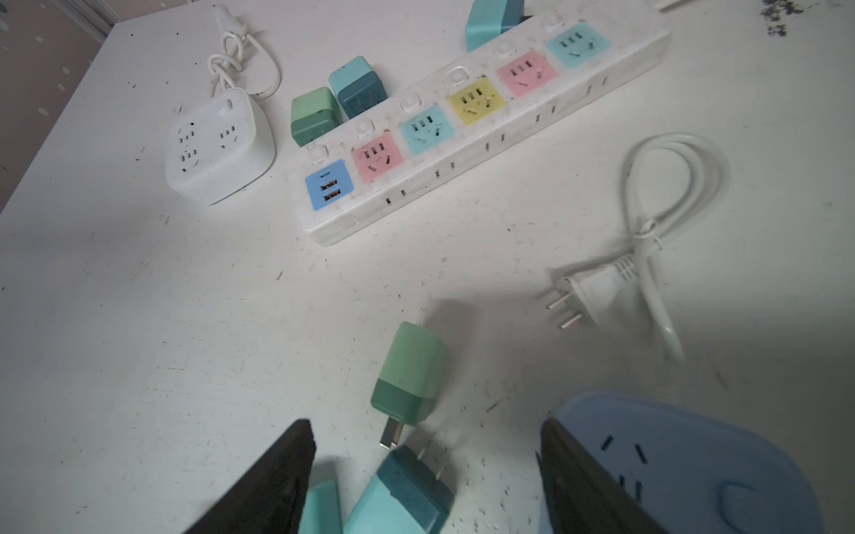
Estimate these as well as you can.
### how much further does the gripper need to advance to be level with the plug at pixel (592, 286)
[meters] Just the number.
0.087

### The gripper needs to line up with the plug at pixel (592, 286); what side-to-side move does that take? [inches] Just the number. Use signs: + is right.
3.9

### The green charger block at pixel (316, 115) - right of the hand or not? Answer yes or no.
no

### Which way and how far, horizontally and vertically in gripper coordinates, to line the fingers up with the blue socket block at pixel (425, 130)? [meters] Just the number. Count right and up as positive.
(0.003, 0.069)

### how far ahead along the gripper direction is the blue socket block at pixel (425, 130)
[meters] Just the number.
0.183

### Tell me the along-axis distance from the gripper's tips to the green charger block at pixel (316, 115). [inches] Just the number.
9.1

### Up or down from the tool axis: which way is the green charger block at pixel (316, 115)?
up

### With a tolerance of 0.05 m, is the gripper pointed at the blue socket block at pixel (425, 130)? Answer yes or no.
no

